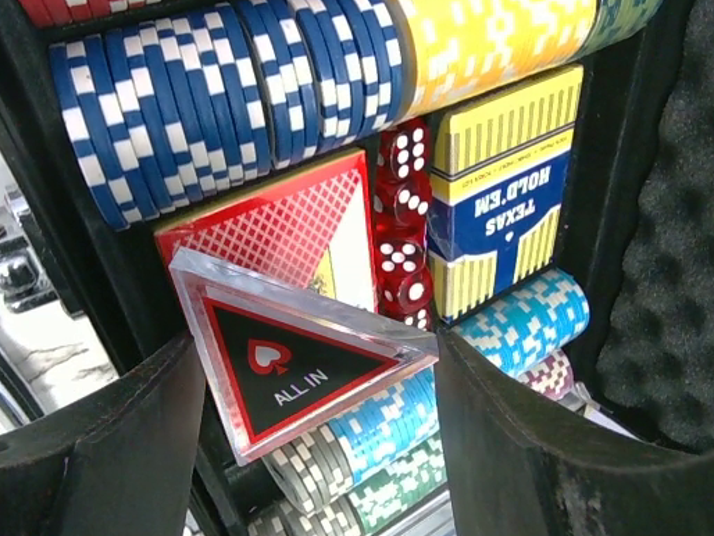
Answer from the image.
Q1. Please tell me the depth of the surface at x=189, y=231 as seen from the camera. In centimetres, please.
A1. 13.8 cm.

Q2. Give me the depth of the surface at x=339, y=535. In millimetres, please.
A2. 226 mm.

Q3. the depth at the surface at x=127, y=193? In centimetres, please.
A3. 10.6 cm.

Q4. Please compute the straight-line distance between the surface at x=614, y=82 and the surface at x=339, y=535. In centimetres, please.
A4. 20.8 cm.

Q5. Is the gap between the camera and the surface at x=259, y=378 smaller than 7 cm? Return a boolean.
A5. False

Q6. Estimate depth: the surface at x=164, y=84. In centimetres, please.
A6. 10.4 cm.

